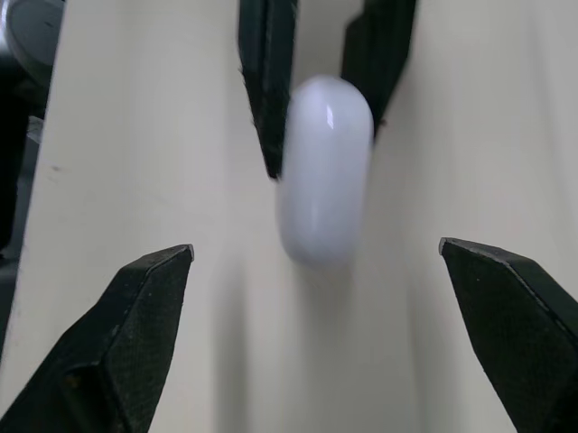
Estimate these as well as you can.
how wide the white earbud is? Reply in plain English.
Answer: The white earbud is roughly 2.1 cm across.
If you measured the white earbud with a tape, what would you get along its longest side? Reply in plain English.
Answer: In real life, the white earbud is about 4.8 cm long.
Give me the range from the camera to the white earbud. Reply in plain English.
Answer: Seen from the camera, the white earbud lies at a depth of 8.3 cm.
